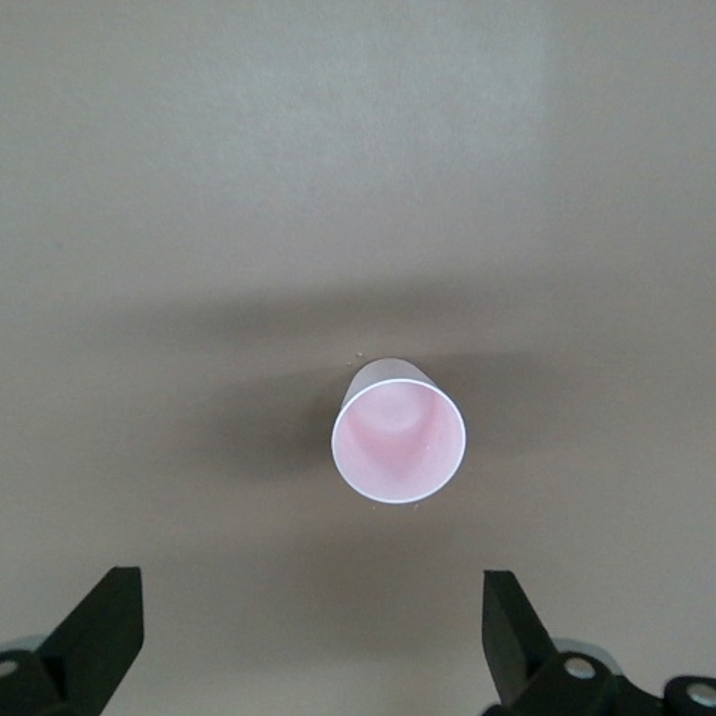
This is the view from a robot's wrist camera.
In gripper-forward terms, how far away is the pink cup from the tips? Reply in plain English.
0.245 m more.

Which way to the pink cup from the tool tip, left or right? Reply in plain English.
Hmm, right.

